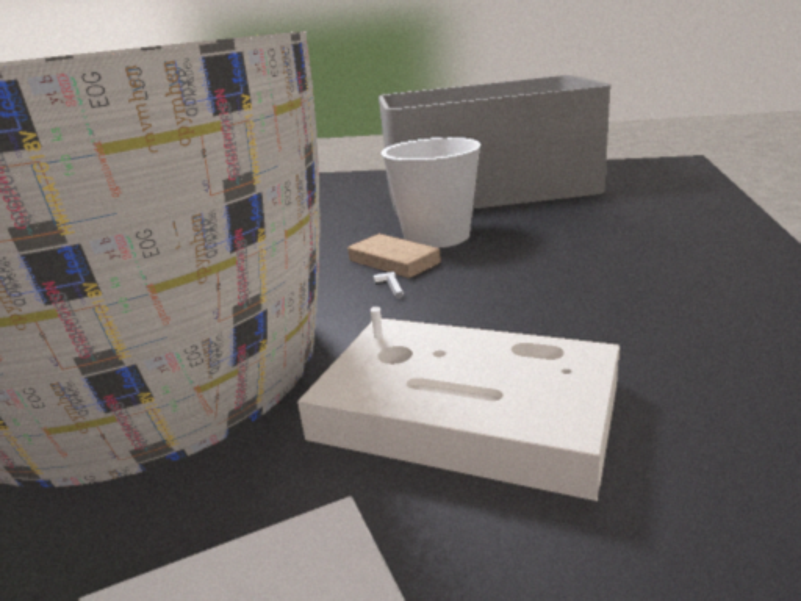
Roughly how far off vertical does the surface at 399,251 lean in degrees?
89°

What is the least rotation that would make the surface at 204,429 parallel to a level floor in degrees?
76°

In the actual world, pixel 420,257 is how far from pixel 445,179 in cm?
6.9 centimeters

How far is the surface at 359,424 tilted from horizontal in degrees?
90°

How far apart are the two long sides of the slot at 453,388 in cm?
1.0 centimeters

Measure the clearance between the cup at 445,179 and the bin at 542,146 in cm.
2.8 centimeters

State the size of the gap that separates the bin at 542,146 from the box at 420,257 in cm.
8.7 centimeters

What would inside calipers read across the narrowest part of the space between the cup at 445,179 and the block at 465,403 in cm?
16.7 centimeters

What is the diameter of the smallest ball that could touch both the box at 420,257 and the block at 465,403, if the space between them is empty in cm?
10.8 centimeters

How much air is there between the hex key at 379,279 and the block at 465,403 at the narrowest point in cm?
7.1 centimeters

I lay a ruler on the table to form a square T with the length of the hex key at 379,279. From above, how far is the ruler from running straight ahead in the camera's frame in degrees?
78°

